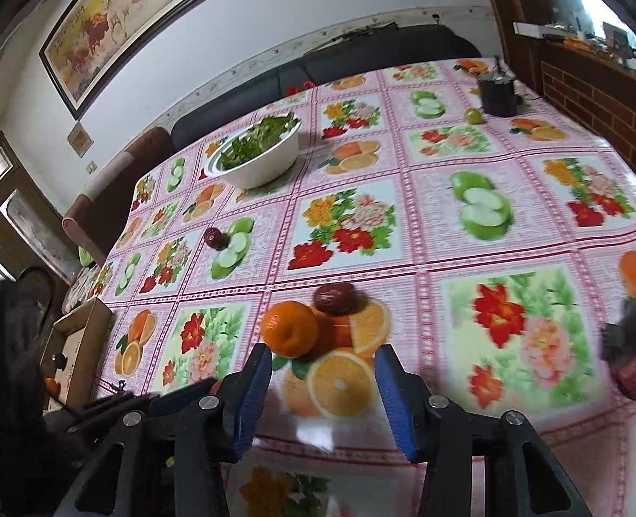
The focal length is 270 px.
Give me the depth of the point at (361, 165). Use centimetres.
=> 29.3cm
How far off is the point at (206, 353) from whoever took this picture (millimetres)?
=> 202mm
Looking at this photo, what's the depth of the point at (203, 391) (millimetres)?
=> 148mm
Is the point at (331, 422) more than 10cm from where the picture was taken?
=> yes
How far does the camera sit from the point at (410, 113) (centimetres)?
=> 34.4cm
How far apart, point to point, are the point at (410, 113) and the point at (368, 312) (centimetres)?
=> 31.9cm
